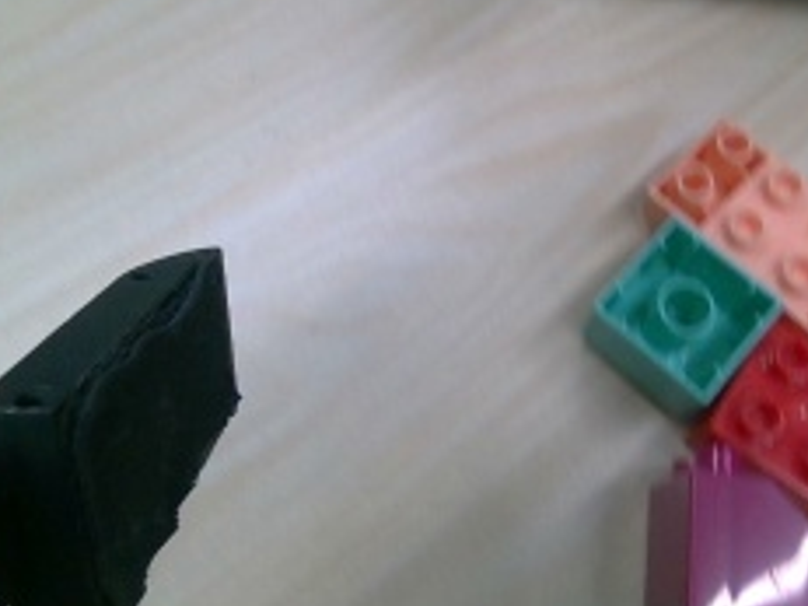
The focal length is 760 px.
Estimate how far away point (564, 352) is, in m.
0.189
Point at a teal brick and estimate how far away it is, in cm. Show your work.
Location: (683, 317)
Edges: (631, 379), (728, 259)
Size in pixels = sqrt((728 - 631)^2 + (379 - 259)^2) = 154 px
Physical size: about 3.6 cm
Distance = focal length * physical size / size in pixels = 760 * 3.6 / 154 = 17.8 cm
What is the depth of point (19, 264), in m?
0.194
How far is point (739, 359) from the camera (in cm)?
16.8
